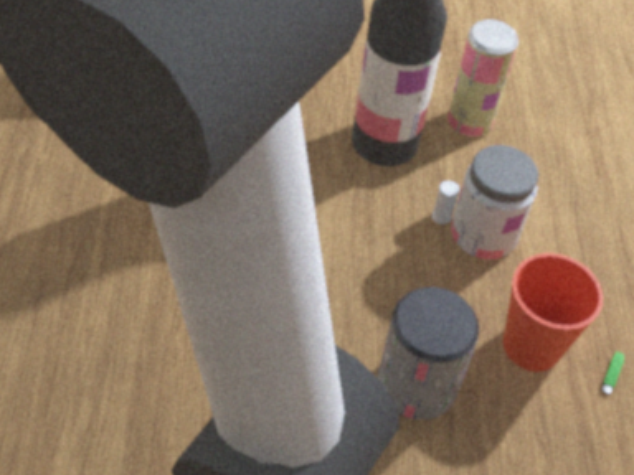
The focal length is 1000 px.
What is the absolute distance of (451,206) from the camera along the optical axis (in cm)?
102.1

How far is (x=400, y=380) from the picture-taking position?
0.862m

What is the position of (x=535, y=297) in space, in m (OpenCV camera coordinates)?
(0.208, 0.057, 0.948)

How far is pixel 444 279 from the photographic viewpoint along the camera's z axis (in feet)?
3.282

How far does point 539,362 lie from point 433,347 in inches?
5.95

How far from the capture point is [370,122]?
1043 mm

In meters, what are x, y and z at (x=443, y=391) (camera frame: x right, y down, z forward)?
(0.109, 0.132, 0.863)

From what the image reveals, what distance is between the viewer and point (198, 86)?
381 mm

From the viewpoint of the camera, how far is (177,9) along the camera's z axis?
0.382 m

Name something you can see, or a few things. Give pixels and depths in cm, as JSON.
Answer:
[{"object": "bottle", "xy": [402, 50], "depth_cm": 95.1}, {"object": "can", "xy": [428, 352], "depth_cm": 81.9}, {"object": "jar", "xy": [494, 202], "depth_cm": 94.9}]

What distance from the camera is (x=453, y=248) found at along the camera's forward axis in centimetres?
102.5

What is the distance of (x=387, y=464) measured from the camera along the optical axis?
0.877m
